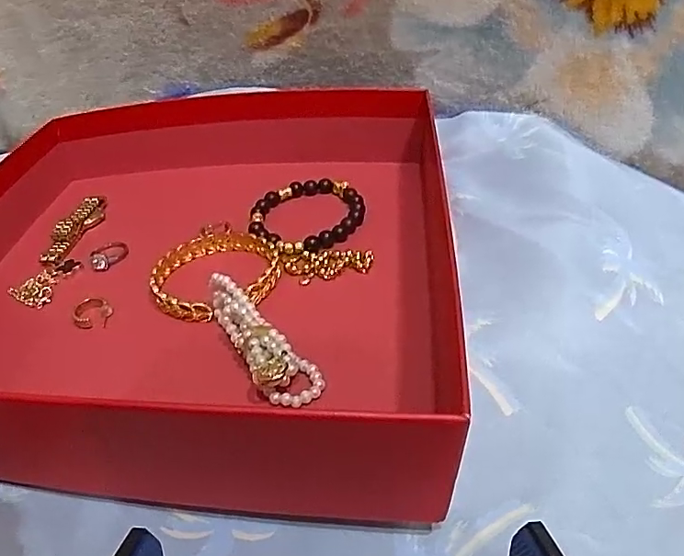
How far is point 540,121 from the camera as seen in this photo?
1.036 feet

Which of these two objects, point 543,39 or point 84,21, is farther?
point 84,21

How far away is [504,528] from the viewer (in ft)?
0.520

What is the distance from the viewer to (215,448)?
138 mm

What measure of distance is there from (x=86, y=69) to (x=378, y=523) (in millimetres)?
381

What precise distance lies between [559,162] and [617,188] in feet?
0.114

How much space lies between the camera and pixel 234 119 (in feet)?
1.094

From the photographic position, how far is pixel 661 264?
248mm

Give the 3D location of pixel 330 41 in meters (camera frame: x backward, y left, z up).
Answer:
(-0.338, 0.007, 0.150)

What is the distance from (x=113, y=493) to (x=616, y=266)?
232mm

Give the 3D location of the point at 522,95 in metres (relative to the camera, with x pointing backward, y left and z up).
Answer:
(-0.323, -0.108, 0.115)

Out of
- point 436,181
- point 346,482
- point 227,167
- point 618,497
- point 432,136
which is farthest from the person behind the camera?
point 227,167

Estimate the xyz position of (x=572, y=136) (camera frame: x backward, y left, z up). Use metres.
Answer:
(-0.312, -0.134, 0.089)

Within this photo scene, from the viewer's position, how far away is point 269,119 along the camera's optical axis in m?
0.332

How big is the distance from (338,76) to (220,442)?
0.279 m

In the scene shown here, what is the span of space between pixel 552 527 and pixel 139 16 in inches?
15.15

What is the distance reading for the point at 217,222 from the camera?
0.969ft

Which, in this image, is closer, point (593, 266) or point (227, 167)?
point (593, 266)

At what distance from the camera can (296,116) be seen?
329 mm

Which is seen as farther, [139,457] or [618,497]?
[618,497]

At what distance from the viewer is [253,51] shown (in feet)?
1.156

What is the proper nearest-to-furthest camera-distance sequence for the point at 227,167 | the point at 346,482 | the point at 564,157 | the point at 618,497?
1. the point at 346,482
2. the point at 618,497
3. the point at 564,157
4. the point at 227,167

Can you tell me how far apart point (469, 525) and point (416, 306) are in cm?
9.7
